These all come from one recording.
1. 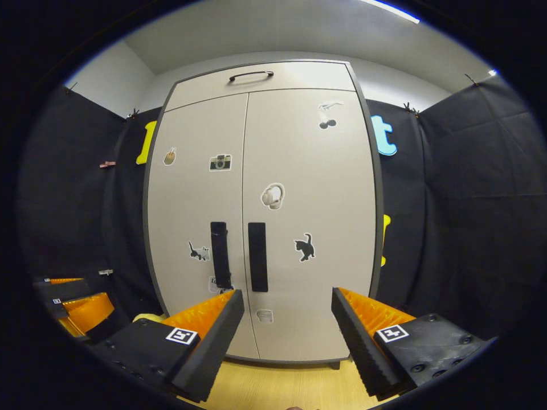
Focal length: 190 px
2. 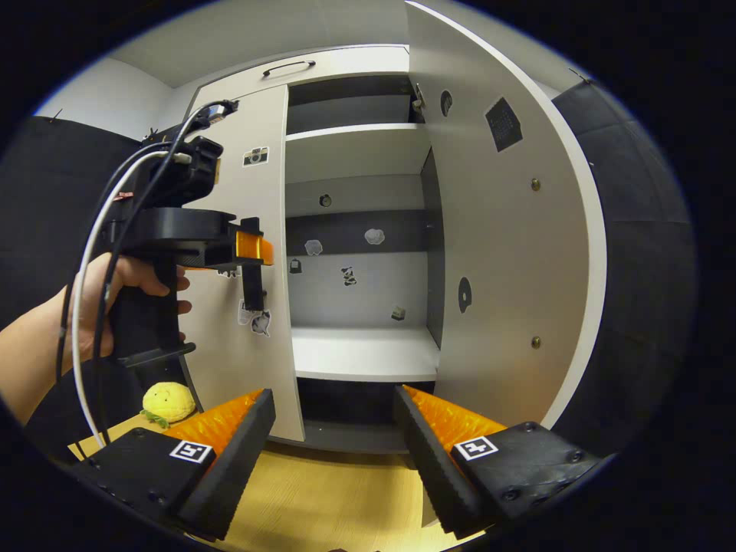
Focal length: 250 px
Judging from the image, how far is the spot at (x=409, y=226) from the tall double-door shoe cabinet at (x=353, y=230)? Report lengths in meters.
Looks like 0.139 m.
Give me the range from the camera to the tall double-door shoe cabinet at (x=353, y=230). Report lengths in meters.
I'd estimate 0.601 m.
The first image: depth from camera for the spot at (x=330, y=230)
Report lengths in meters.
Roughly 0.315 m.
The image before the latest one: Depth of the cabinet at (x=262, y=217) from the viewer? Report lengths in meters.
About 0.333 m.
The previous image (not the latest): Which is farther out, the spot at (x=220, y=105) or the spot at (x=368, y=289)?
The spot at (x=220, y=105) is the more distant one.
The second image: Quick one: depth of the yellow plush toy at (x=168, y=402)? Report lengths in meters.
The depth is 0.389 m.
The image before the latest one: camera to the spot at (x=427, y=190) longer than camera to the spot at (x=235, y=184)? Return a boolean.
true
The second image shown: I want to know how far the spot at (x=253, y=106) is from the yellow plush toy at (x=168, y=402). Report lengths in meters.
Close to 0.791 m.
